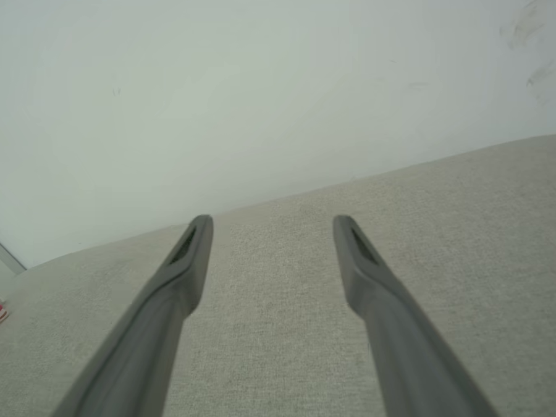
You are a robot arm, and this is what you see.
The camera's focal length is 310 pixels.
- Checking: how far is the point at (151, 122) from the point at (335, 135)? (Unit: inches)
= 15.2
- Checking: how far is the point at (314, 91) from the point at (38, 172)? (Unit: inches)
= 27.8
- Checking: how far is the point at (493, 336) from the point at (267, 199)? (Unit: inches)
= 21.1
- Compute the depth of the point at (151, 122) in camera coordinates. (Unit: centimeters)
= 63.1
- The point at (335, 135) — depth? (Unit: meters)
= 0.609
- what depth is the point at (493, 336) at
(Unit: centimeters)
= 20.8
